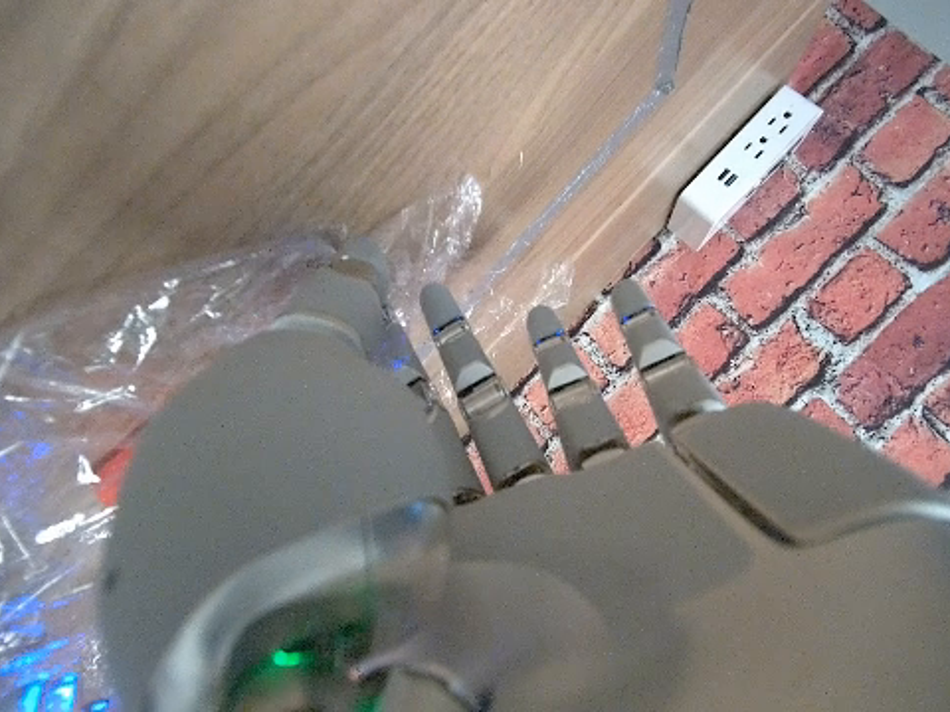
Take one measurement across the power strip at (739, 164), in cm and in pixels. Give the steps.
True size ≈ 4.5 cm
Edges: (723, 149), (759, 183)
Size in the image = √((759 - 723)² + (183 - 149)²) = 50 px
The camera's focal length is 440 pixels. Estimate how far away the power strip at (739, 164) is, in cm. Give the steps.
Depth = focal length · true size / size in the image = 440 · 4.5 / 50 = 39.6 cm
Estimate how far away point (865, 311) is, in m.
0.453
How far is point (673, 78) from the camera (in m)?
0.249
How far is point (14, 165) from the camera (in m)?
0.080
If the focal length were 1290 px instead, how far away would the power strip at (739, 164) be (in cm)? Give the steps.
Depth = focal length · true size / size in the image = 1290 · 4.5 / 50 = 116.1 cm
